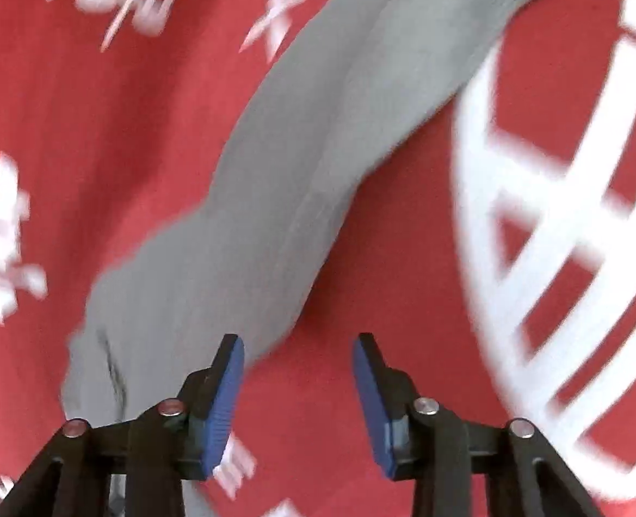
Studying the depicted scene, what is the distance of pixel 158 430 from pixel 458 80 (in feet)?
0.521

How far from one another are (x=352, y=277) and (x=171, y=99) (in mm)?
265

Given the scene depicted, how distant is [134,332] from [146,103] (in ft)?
0.754

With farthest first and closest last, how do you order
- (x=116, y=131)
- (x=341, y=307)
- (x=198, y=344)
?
(x=116, y=131), (x=198, y=344), (x=341, y=307)

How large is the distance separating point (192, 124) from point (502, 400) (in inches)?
11.88

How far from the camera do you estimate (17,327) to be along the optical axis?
31.4cm

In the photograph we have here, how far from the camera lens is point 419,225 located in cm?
13.4

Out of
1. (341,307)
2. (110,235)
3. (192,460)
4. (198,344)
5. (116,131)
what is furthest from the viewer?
(110,235)

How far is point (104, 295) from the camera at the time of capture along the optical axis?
29.0cm

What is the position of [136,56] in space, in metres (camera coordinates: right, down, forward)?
(-0.179, -0.205, 0.256)

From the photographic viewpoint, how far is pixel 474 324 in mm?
118

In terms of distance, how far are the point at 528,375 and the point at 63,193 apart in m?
0.409

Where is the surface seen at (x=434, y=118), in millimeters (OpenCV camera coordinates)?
(49, -57, 125)

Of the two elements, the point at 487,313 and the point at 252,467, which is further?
the point at 252,467

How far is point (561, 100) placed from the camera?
9.2 cm

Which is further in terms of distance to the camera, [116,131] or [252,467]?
[116,131]

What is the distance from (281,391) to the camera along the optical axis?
0.609 ft

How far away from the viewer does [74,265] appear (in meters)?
0.331

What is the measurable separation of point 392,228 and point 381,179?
23 millimetres

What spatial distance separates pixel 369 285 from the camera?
0.153 m

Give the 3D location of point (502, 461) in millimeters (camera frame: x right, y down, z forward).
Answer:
(46, 49, 61)

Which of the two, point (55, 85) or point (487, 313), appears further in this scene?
point (55, 85)

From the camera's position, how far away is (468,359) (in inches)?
4.68
